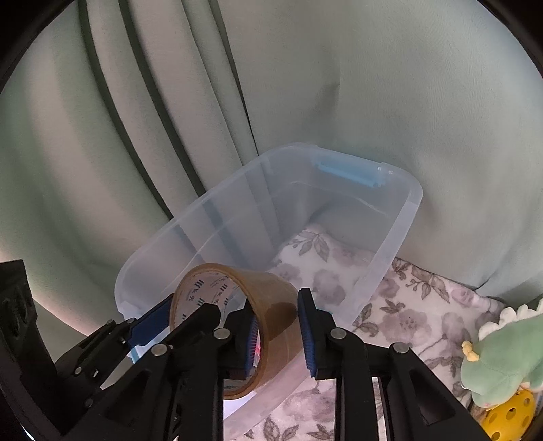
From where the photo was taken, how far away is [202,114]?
205 millimetres

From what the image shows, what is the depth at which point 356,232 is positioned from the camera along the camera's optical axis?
302mm

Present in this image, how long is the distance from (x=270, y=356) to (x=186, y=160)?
0.824 feet

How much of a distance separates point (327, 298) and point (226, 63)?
353 mm

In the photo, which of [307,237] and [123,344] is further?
[307,237]

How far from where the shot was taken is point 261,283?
4.41 inches

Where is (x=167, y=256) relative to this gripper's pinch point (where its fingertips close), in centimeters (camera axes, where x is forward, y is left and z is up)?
(9.6, 12.8, 1.1)

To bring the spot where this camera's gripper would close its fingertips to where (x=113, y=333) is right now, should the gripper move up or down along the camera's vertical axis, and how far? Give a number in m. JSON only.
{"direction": "down", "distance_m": 0.033}

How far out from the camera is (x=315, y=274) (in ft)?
1.053

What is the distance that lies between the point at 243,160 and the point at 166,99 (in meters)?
0.142

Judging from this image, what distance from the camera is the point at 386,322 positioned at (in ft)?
0.773

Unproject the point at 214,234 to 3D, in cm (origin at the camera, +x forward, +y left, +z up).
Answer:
(27.3, 8.0, 0.1)

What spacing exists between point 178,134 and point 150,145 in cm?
3.9

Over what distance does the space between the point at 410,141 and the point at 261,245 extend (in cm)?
27.4

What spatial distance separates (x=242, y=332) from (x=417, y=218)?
247mm

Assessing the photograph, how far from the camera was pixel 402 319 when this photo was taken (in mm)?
230

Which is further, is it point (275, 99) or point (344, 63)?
point (275, 99)

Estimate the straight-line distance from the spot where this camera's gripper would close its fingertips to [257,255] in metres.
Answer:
0.224

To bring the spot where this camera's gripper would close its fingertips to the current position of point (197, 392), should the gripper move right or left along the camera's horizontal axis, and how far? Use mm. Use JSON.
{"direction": "left", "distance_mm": 23}

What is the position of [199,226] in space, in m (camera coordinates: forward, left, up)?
(0.251, 0.094, 0.012)

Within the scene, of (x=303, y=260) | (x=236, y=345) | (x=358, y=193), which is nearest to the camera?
(x=236, y=345)

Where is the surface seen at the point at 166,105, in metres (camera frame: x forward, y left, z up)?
(0.182, 0.125, 0.151)

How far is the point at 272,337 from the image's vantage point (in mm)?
92

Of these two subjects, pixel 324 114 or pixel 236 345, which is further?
pixel 324 114

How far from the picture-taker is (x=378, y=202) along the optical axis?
9.03 inches

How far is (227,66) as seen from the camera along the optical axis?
19.4 cm

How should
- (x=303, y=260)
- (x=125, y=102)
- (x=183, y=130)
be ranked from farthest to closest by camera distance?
1. (x=303, y=260)
2. (x=183, y=130)
3. (x=125, y=102)
